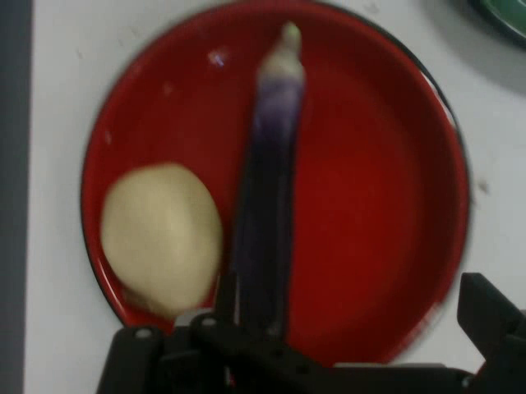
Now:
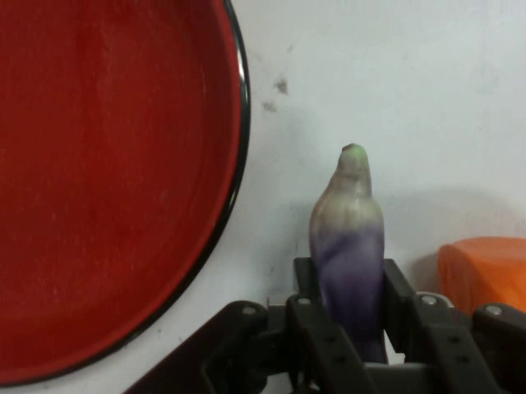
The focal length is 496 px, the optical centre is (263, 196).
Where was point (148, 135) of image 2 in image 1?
[373, 208]
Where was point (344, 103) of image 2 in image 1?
out of view
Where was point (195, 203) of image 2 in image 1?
[410, 266]
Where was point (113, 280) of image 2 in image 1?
[338, 315]
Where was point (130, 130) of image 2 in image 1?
[359, 203]
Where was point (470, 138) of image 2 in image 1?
out of view
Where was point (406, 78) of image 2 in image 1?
out of view
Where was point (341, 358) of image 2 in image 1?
on the gripper
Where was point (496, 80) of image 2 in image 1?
out of view
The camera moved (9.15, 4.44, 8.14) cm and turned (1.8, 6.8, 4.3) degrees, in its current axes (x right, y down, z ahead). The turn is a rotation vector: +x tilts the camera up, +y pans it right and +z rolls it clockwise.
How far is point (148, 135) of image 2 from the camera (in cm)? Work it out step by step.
Match in image 1: (373, 208)
Lens distortion: small
Without the rotation = (373, 208) rotated by (-1.8, -6.8, -4.3) degrees = (314, 217)
Shift in x = 314 - 148 = 166 px
Pixels from centre = 314 - 263 = 51 px
Depth = (focal length * move right - pixels from centre * move ahead) / shift = (496 * 9.15 - 51 * 8.14) / 166 = (4538.4 - 415.14) / 166 = 4123.26 / 166 = 24.8 cm
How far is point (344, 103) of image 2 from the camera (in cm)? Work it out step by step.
Match in image 1: out of view, so can't triangulate
Estimated depth: about 24.3 cm
